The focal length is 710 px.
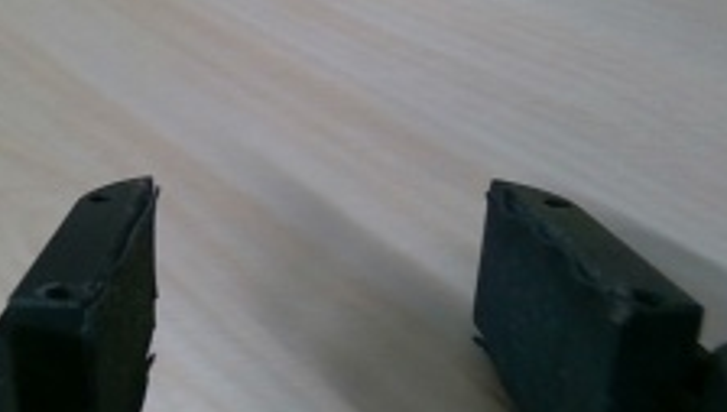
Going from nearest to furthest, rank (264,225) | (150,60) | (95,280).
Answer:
(95,280), (264,225), (150,60)

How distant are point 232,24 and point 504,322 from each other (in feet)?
0.331

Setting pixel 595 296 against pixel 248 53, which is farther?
pixel 248 53

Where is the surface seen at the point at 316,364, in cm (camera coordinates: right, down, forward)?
(-0.9, 2.8, 12.7)

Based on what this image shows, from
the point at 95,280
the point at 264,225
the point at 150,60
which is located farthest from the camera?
the point at 150,60

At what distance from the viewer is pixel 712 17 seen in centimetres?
12.7

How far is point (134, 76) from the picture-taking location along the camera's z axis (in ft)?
0.545

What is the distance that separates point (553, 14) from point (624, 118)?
0.025 meters

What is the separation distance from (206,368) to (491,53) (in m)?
0.081

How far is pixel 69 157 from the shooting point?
0.164 meters

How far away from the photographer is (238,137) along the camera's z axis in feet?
0.491

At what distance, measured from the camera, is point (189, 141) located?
153mm

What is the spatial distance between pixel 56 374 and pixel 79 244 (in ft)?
0.056

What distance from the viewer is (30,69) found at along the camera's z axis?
0.588 ft

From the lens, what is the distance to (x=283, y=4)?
0.158 meters

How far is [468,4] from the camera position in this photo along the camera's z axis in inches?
5.62

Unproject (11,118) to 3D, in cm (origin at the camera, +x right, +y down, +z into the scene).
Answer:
(-9.4, -2.3, 17.6)

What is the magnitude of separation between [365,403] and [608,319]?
6.1 cm

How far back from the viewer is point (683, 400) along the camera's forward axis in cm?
7.2

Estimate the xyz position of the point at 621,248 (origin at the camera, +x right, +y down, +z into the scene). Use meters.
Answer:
(0.027, 0.004, 0.080)

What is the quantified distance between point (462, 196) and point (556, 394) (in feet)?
0.175

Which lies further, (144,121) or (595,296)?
(144,121)

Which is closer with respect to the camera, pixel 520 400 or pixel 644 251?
pixel 520 400
